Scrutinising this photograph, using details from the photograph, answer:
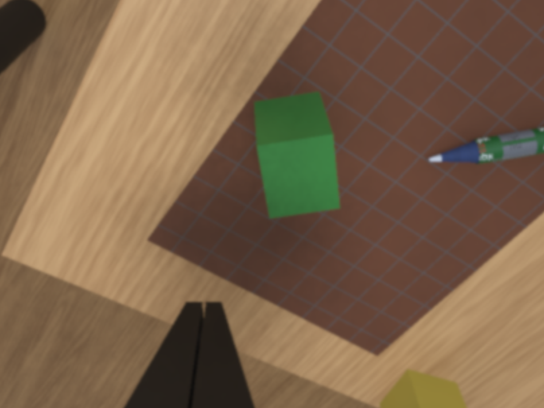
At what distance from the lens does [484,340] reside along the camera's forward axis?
1.728 feet

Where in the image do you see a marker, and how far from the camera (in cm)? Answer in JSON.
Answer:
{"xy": [543, 140], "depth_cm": 39.2}

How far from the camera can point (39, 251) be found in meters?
0.446

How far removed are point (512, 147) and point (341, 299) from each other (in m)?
0.188

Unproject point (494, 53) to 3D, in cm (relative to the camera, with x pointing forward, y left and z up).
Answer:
(37.3, -14.7, 10.0)

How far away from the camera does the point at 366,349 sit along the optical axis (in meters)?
0.525

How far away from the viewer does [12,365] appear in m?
1.752

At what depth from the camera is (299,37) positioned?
36.0 centimetres

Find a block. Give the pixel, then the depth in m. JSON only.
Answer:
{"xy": [296, 155], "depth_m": 0.333}

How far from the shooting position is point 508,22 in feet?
1.189

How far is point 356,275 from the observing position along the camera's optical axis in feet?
1.555

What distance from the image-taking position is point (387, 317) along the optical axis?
50.3 centimetres

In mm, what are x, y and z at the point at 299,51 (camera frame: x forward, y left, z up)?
(366, -18, 100)
